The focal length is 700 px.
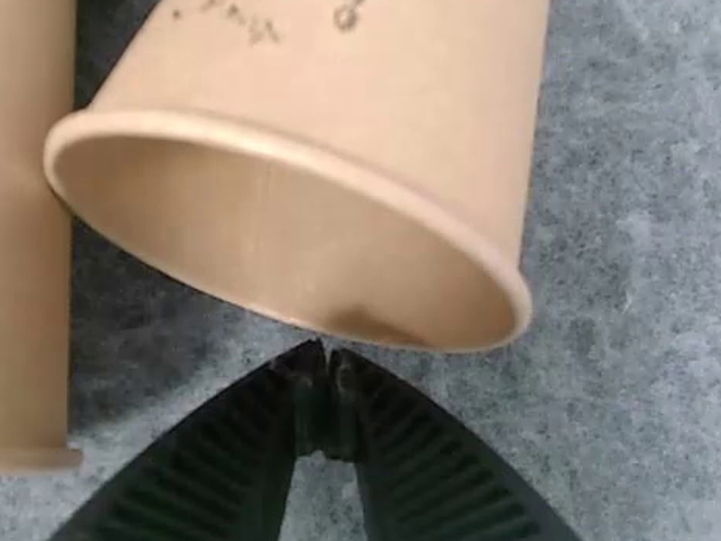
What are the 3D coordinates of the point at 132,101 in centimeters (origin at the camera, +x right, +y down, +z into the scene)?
(-2.6, -1.9, 8.1)

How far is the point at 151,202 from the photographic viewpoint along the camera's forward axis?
12.7 centimetres

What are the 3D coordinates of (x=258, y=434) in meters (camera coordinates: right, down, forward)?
(-0.015, 0.024, 0.104)

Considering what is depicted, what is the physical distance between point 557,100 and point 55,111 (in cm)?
10.2

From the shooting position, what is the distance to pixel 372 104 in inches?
3.05

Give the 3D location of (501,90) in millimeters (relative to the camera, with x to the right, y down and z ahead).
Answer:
(18, -23, 90)

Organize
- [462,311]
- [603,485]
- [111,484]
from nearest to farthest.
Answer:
[111,484] → [462,311] → [603,485]

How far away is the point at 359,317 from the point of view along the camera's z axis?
0.448 ft

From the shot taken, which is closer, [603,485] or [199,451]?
[199,451]

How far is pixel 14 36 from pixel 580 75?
0.113 meters

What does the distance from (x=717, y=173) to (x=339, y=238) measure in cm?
8.7

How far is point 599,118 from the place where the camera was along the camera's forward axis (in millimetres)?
155

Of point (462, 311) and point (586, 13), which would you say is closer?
point (462, 311)

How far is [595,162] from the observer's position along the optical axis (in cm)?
15.3

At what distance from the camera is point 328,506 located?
0.450ft

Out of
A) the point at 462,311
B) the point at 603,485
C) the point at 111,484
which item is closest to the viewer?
the point at 111,484

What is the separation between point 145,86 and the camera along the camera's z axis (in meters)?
0.082

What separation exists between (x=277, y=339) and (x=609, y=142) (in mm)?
85

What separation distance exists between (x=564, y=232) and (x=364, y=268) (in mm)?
45

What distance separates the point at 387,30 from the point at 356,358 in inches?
2.46

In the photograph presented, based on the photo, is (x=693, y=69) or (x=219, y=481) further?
(x=693, y=69)

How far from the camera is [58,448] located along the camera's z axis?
0.104m

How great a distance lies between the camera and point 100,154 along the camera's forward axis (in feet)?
0.358
